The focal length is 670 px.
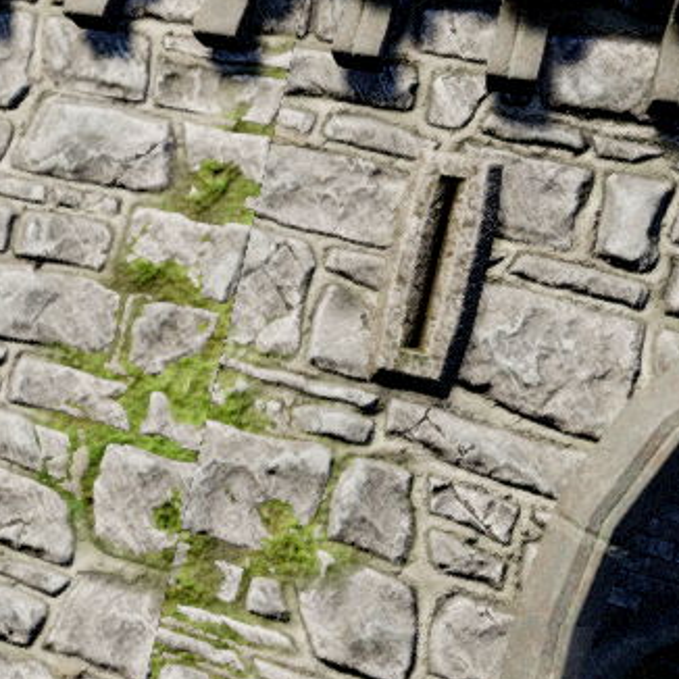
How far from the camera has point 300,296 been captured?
4.48 meters

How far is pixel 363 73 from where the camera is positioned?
4.46 m

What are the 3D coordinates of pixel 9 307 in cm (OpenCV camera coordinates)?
(-242, -24, 499)

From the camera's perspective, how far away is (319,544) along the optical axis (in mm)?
4381

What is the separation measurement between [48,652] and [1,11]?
4.73 meters

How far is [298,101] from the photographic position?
4.55 metres

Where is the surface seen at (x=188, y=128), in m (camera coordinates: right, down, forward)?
(-1.06, -1.49, 4.75)

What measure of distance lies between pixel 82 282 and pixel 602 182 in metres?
3.62

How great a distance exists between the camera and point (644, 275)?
158 inches

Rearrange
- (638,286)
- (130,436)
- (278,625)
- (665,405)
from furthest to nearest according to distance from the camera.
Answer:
1. (130,436)
2. (278,625)
3. (638,286)
4. (665,405)

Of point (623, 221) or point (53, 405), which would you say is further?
point (53, 405)

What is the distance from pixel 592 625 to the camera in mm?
3899

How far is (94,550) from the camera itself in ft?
15.6

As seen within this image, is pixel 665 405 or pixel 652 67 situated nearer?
pixel 665 405

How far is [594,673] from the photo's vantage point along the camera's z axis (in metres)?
6.11

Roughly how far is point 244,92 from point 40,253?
1.90 m

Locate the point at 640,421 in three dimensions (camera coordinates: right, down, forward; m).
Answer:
(1.76, 0.48, 3.83)

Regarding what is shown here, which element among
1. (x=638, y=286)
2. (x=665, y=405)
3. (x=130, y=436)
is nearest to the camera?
(x=665, y=405)

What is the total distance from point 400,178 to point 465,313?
100 centimetres

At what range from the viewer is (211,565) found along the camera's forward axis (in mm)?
4534

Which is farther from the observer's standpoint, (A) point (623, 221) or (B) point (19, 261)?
(B) point (19, 261)

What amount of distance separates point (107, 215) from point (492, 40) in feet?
9.55

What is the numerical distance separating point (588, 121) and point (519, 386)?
1714 millimetres
